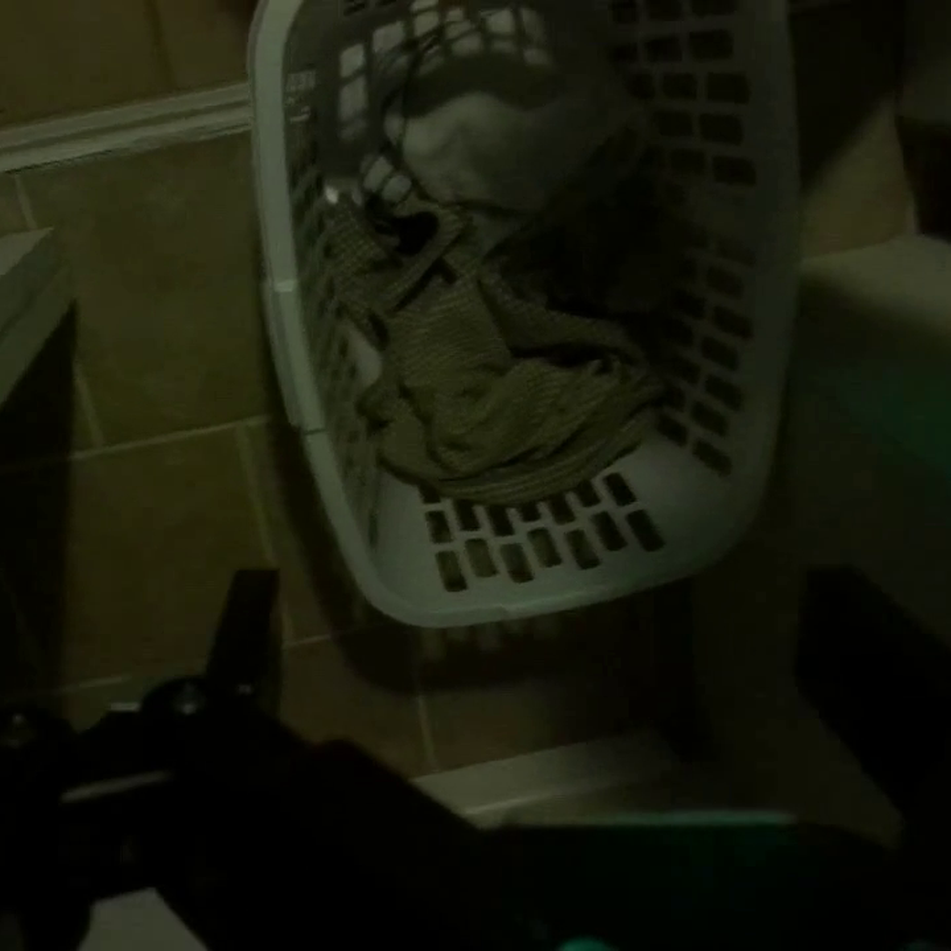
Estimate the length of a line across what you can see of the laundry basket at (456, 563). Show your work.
Actual size ≈ 45.9 cm
Edge pixels: (265, 314), (791, 306)
Size in pixels = √((791 − 265)² + (314 − 306)²) = 526 px
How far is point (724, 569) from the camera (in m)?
1.12
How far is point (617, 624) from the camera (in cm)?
128.5
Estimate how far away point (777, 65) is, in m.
0.77
